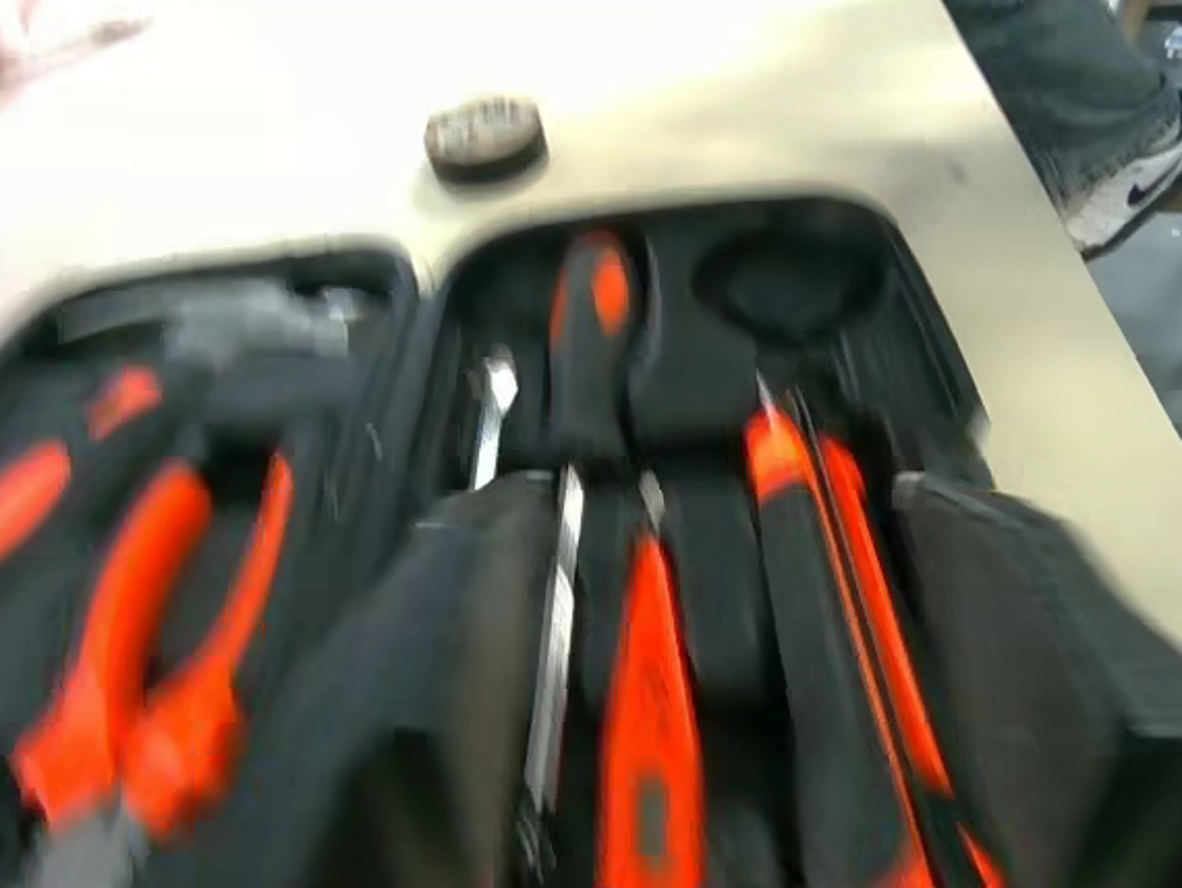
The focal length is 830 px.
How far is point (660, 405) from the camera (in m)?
0.211
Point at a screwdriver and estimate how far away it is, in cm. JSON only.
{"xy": [652, 789], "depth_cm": 14.3}
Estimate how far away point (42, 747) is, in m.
0.167
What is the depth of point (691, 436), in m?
0.207
